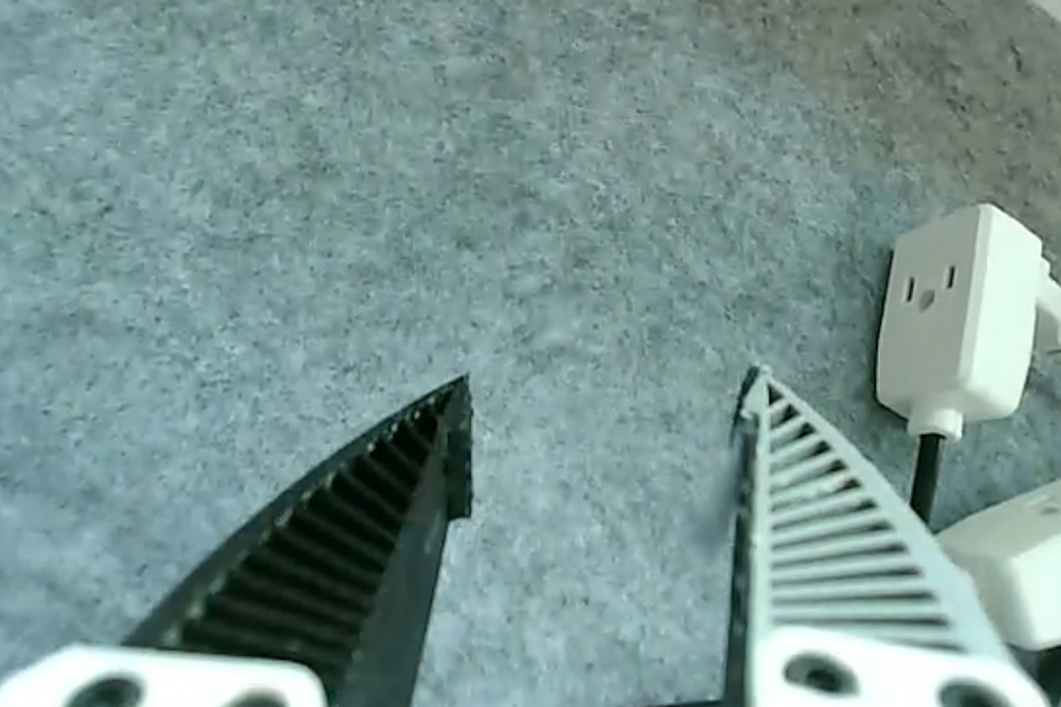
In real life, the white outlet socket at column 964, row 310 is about 6 cm long.
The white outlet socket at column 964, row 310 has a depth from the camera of 21 cm.
